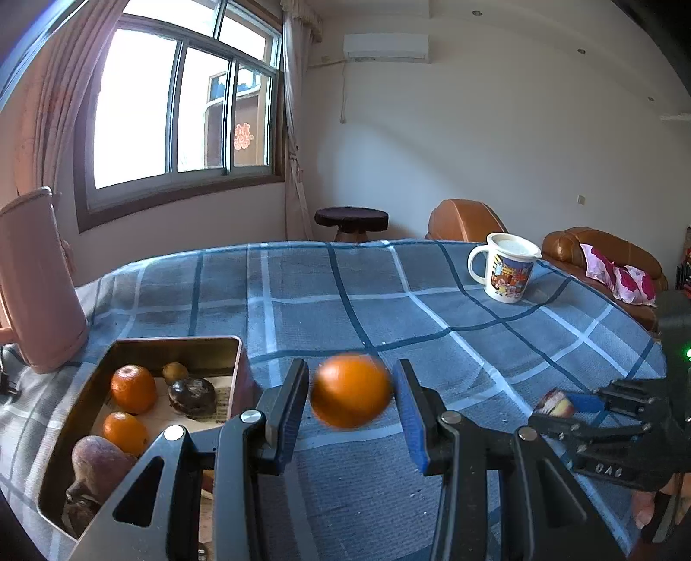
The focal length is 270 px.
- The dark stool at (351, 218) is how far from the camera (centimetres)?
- 204.0 centimetres or so.
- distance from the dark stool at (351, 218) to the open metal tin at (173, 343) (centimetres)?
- They're about 196.6 centimetres apart.
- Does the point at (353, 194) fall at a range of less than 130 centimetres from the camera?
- no
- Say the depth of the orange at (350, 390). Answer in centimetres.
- Roughly 9.6 centimetres.
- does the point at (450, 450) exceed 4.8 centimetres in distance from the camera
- yes
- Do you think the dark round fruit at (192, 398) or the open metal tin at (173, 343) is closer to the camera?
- Going with the dark round fruit.
